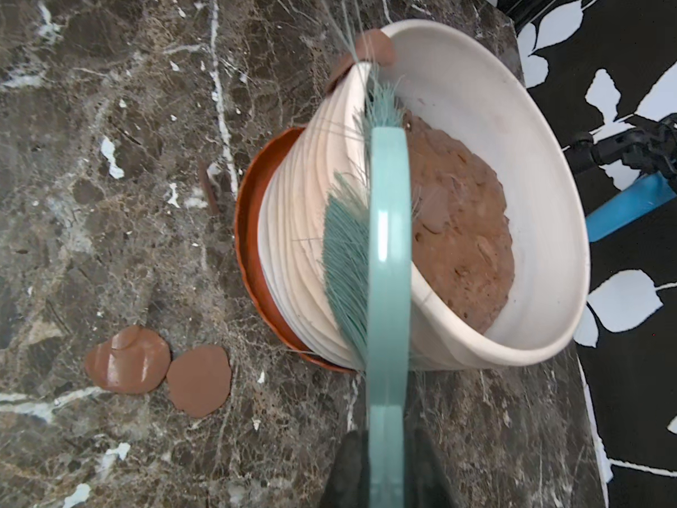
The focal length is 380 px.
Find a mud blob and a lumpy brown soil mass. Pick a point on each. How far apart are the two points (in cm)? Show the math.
Mud blob: pixel (127, 365), depth: about 23.4 cm
Lumpy brown soil mass: pixel (463, 257), depth: about 28.1 cm
Difference across the image: about 22.7 cm
Depth difference = 28.1 - 23.4 = 4.7 cm
Distance = sqrt(difference across the image^2 + depth difference^2) = sqrt(22.7^2 + 4.7^2) = 23.2 cm
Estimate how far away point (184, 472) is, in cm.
23.8
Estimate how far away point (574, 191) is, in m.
0.275
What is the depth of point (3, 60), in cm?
24.6
